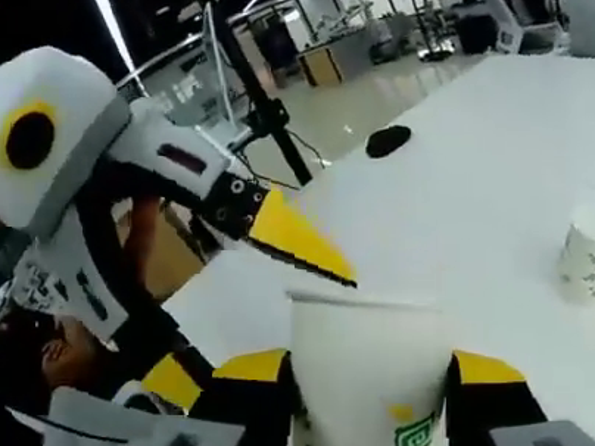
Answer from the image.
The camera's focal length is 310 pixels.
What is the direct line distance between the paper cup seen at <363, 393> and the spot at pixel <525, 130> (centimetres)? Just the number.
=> 53.5
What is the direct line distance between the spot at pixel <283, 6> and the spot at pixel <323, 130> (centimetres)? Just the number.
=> 411.9
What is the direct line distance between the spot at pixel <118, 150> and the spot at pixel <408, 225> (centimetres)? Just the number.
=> 35.3
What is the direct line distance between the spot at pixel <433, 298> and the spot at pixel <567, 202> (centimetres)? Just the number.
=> 21.1
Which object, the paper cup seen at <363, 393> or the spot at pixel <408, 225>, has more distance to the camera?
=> spot at pixel <408, 225>
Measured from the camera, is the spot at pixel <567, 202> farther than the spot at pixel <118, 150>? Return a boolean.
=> true
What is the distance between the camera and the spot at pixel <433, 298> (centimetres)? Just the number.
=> 28.8
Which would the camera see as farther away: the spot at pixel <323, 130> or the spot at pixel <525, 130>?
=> spot at pixel <323, 130>
